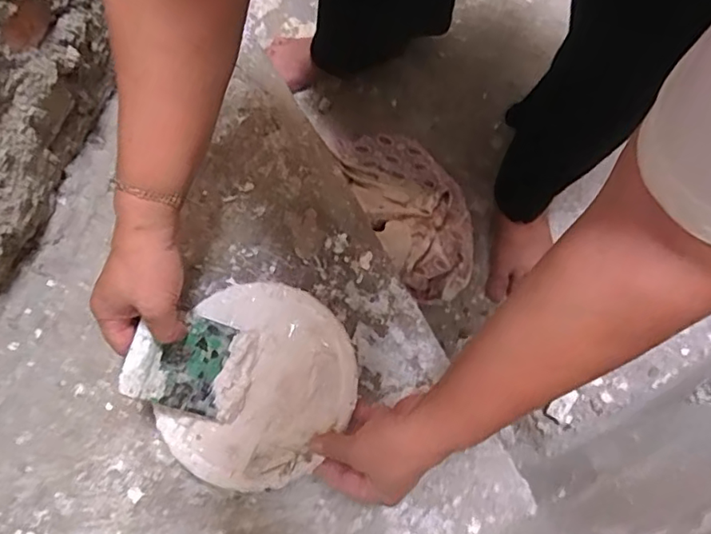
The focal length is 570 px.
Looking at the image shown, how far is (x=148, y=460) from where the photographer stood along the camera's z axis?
1.731 feet

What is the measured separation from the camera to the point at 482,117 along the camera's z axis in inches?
35.82

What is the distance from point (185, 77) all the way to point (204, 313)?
0.221 m

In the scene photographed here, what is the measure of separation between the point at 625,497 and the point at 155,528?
39.5 centimetres

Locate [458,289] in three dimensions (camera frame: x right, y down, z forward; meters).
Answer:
(0.146, 0.032, 0.814)

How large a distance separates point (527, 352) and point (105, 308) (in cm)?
30.9

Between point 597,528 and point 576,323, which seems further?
point 597,528

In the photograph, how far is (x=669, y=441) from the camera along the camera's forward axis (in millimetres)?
495

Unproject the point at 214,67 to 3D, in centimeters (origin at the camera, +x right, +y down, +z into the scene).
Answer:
(-9.7, -13.7, 39.4)

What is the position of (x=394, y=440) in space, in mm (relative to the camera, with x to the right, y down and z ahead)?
(28, 127, 419)

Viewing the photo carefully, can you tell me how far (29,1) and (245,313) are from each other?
30.9 cm

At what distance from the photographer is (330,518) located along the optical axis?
1.715 feet

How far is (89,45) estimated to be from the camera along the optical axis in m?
0.539

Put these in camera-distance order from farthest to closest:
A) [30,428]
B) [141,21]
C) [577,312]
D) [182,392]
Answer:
1. [30,428]
2. [182,392]
3. [141,21]
4. [577,312]

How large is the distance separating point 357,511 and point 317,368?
0.457 feet

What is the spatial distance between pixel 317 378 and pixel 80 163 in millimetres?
330

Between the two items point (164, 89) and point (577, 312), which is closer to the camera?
point (577, 312)

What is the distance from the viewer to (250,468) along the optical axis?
47.9cm

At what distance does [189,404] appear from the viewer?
0.482m

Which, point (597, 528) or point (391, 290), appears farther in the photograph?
point (391, 290)

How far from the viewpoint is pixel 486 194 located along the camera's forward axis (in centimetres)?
89.6

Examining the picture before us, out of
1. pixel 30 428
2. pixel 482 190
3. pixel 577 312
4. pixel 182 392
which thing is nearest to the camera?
pixel 577 312

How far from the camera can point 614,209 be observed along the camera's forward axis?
0.323 metres
